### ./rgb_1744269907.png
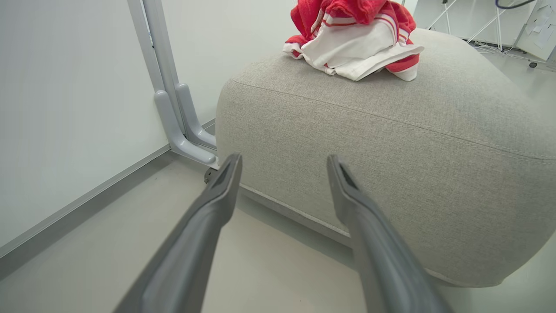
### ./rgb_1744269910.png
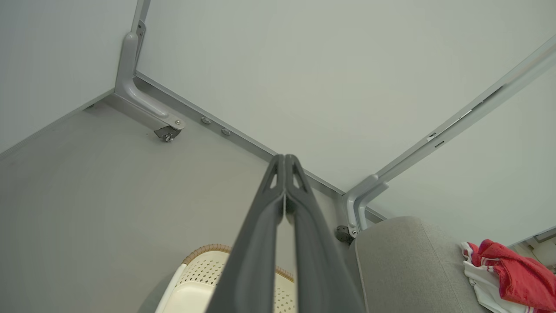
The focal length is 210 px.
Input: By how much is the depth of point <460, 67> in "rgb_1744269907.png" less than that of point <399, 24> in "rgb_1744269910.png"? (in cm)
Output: 17.4
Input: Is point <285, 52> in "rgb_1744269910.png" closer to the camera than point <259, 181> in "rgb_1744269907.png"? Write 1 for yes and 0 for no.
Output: 0
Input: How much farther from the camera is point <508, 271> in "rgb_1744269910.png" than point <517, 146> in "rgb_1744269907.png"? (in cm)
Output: 17.2
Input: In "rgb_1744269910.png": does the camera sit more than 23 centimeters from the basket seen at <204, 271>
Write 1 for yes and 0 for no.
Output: 1
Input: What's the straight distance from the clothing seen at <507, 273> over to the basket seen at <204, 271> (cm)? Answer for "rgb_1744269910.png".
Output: 60.8
